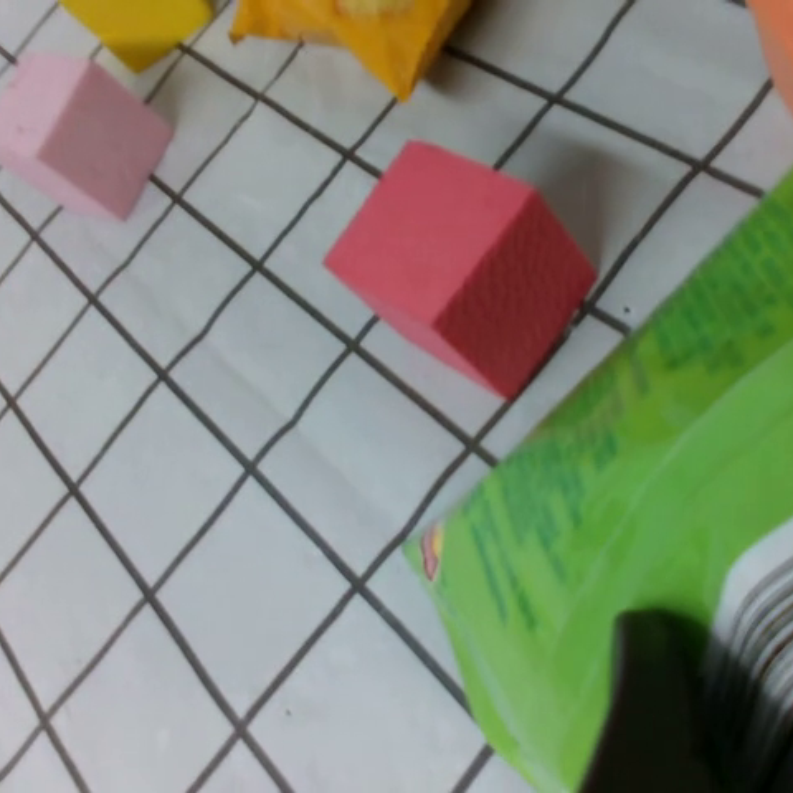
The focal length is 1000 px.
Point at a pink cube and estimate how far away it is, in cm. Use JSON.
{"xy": [455, 248], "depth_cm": 19.7}
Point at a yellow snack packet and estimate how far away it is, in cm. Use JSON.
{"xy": [397, 37], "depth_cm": 25.3}
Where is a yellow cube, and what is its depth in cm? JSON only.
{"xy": [139, 32], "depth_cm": 32.4}
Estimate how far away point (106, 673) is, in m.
0.243
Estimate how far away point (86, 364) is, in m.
0.290
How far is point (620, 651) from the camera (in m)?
0.102
